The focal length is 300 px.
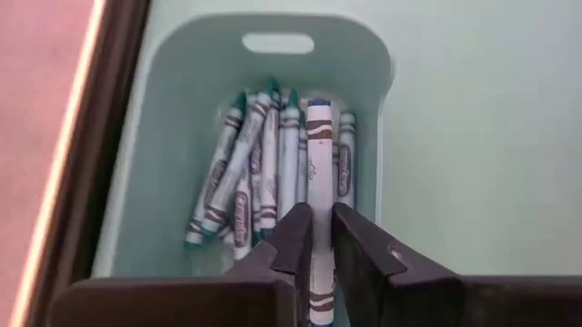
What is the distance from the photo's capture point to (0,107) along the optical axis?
0.190 metres

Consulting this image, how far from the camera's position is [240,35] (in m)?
0.131

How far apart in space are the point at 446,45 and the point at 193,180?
160 mm

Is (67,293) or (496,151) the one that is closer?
(67,293)

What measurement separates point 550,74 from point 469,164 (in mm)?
68

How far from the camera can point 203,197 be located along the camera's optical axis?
153mm

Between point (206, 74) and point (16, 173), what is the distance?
5.56 inches

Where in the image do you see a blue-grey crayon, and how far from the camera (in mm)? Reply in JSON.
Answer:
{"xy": [318, 146], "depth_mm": 115}

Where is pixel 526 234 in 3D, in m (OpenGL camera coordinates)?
(0.120, -0.035, -0.150)

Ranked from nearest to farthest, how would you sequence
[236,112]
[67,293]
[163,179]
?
[67,293], [163,179], [236,112]

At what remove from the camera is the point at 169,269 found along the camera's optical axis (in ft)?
0.450

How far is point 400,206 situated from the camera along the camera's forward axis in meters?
0.159

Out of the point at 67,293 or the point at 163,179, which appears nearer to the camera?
the point at 67,293

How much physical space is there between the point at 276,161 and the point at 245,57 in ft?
0.174

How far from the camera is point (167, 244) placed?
0.447 ft

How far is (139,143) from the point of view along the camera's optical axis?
11.5 centimetres

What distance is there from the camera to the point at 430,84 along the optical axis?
166 mm

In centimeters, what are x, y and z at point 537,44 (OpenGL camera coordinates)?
(13.7, 6.8, -16.3)
